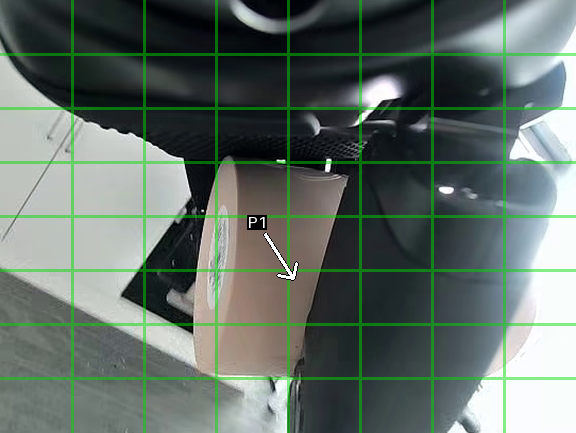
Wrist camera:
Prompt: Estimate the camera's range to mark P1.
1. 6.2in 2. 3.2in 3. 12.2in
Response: 2.

